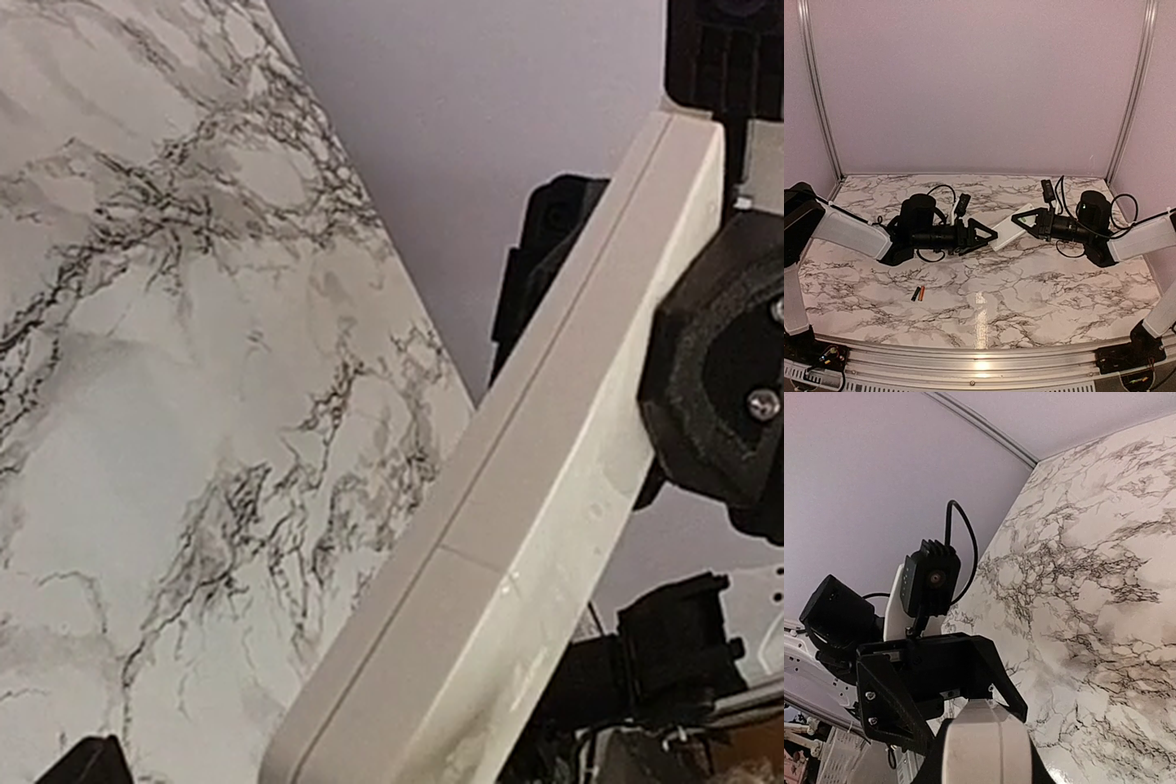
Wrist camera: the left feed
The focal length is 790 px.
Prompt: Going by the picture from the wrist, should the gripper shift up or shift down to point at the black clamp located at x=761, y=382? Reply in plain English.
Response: Head up to aim at the black clamp located at x=761, y=382.

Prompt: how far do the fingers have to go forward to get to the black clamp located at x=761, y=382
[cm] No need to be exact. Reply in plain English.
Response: 8 cm along the approach axis.

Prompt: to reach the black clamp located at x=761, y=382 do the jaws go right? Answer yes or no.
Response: yes

